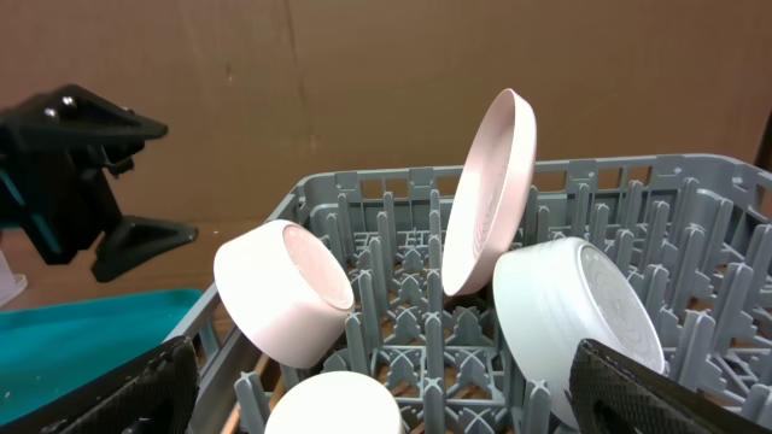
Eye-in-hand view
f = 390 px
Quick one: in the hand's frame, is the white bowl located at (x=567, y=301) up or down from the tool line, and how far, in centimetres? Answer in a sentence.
Go 5.4 centimeters down.
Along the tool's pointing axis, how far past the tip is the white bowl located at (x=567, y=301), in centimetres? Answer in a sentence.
That'd be 9.5 centimeters.
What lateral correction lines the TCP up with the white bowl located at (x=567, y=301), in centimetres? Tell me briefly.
Looks like 9.6 centimeters to the right.
